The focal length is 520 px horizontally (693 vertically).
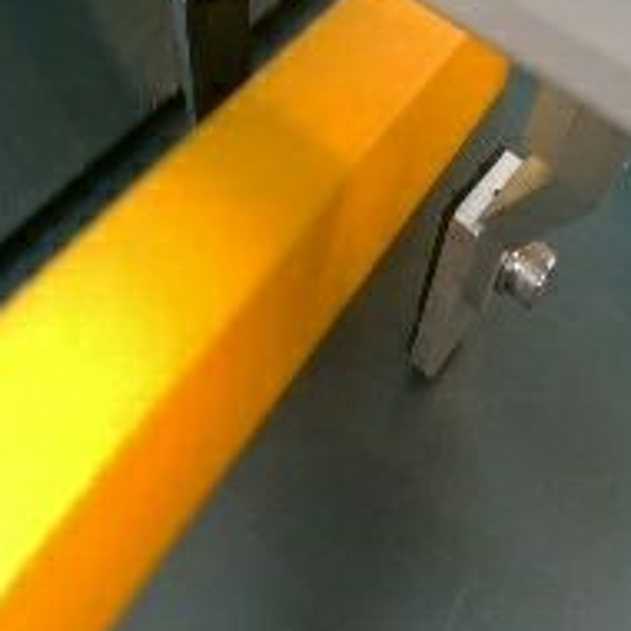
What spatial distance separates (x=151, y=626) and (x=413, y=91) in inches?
4.40

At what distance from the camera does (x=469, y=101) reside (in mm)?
169

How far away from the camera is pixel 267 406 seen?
0.423 feet

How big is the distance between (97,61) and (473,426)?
0.14m

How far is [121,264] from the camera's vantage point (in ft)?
0.34

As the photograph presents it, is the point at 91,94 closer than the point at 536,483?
No

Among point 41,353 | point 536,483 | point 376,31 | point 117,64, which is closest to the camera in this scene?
point 41,353

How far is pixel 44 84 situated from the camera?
155 millimetres

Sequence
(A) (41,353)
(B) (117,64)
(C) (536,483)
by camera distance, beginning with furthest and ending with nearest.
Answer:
(B) (117,64), (C) (536,483), (A) (41,353)

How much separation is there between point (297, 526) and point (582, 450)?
0.227ft

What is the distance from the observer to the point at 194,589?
10.9cm

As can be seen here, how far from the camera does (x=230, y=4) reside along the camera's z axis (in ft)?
0.43

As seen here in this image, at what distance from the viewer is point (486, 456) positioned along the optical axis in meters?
0.12

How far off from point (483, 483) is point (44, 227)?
0.14 m

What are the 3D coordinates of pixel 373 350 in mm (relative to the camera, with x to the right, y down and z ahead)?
(15, 7, 140)

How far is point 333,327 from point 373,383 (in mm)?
17

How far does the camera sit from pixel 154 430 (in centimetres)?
9.2

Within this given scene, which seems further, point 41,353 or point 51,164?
point 51,164

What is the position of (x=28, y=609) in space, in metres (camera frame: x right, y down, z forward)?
(-0.046, 0.036, 0.080)

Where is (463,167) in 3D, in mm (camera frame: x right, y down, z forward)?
(49, -37, 175)

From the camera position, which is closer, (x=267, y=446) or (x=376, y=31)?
(x=267, y=446)

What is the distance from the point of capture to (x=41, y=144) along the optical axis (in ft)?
0.51

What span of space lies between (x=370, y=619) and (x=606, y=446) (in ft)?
0.21
